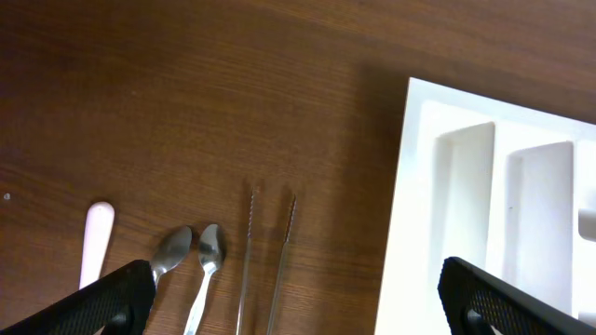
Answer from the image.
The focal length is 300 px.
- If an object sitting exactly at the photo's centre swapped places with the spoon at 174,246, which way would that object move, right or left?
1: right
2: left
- 2
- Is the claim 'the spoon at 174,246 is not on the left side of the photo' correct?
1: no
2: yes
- 1
